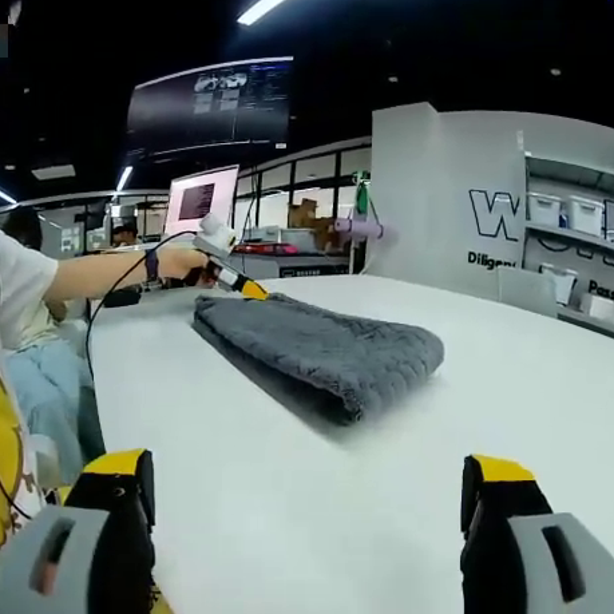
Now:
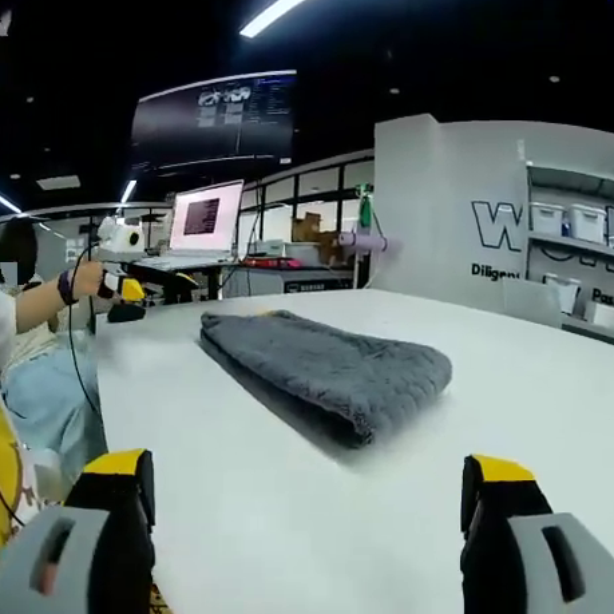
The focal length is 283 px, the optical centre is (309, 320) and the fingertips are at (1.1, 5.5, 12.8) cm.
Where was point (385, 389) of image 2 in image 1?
[376, 367]
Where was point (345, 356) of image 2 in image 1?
[338, 337]
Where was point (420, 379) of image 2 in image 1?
[411, 358]
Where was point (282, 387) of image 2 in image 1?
[273, 365]
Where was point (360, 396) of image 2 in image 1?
[350, 374]
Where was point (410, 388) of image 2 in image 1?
[400, 366]
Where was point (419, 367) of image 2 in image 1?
[410, 347]
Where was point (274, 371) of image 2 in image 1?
[266, 350]
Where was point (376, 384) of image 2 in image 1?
[367, 363]
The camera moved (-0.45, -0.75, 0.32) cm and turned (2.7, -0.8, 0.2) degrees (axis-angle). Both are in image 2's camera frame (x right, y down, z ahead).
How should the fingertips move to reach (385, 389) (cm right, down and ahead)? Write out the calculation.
Match in image 1: (376, 367)
Lens distortion: small
With the camera's turn undone = (376, 367) rotated by (-2.7, 0.8, -0.2) degrees = (381, 381)
Disparity in y = 381 - 389 = -8 px, too small to triangulate
Depth ≈ 22.8 cm
Right of the camera ≈ 6.4 cm
Down from the camera ≈ 5.8 cm
From the fingertips = (right, down, depth) - fingertips = (6.4, 5.8, 22.8) - (1.1, 5.5, 12.8) = (5.3, 0.3, 10.0) cm
Between the fingers? no
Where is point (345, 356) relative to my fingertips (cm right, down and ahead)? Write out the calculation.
Match in image 1: (338, 337)
Lens distortion: small
With the camera's turn undone = (338, 337) rotated by (-2.7, 0.8, -0.2) degrees = (342, 350)
Disparity in y = 350 - 356 = -6 px, too small to triangulate
Depth ≈ 33.2 cm
Right of the camera = (x - centre x) · depth / focal length = (345 - 309) · 33.2 / 283 = 4.2 cm
Down from the camera = (y - centre y) · depth / focal length = (356 - 320) · 33.2 / 283 = 4.2 cm
From the fingertips = (right, down, depth) - fingertips = (4.2, 4.2, 33.2) - (1.1, 5.5, 12.8) = (3.1, -1.3, 20.4) cm
Between the fingers? no
